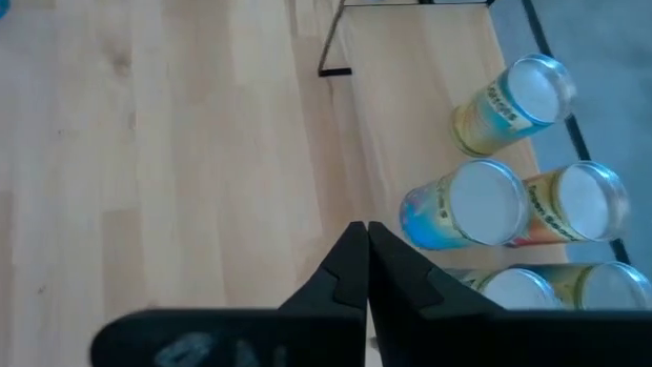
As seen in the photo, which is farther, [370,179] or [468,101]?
[370,179]

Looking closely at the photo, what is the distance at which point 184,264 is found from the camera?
1.427 ft

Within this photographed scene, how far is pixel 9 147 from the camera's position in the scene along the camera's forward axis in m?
0.43

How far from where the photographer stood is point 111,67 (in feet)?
1.57

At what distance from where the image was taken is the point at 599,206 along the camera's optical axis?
0.911 feet

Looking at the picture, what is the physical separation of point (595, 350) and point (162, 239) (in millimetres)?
472

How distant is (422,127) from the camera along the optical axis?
1.233 ft

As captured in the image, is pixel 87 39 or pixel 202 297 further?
pixel 87 39

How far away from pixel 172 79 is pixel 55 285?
11.99 inches

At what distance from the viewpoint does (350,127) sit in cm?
52.5

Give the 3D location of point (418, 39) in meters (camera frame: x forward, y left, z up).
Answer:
(0.401, -0.110, 0.171)

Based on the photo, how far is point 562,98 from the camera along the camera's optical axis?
301 mm

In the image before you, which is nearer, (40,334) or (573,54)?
(40,334)

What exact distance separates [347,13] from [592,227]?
323 millimetres

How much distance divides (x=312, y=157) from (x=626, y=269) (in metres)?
0.36

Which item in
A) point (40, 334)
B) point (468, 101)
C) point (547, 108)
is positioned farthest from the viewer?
point (40, 334)

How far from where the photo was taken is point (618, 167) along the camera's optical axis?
5.270 ft

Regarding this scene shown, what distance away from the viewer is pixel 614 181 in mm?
281

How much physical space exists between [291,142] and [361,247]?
42.9cm

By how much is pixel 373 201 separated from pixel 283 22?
0.32 meters

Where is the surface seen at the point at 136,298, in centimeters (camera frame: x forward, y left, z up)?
(41.5, 23.3, -14.1)

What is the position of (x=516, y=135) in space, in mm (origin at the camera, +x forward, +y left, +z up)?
(320, -181, 46)

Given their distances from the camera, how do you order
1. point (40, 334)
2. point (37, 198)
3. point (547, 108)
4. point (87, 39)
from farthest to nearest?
1. point (87, 39)
2. point (37, 198)
3. point (40, 334)
4. point (547, 108)
